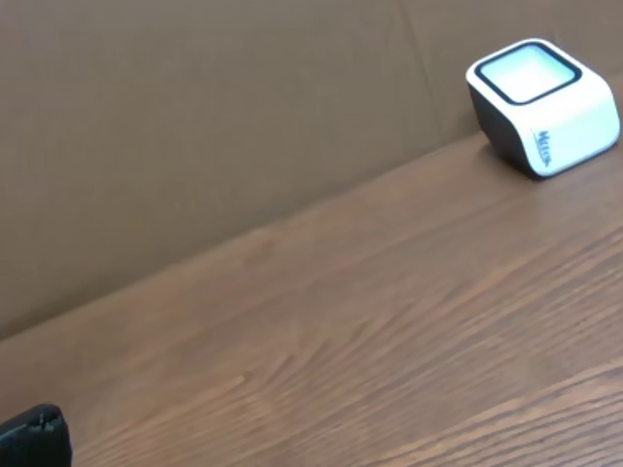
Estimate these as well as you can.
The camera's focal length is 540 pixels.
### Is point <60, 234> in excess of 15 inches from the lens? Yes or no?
Yes

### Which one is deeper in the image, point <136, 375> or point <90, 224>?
Point <90, 224>

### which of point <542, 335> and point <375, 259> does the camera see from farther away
Point <375, 259>

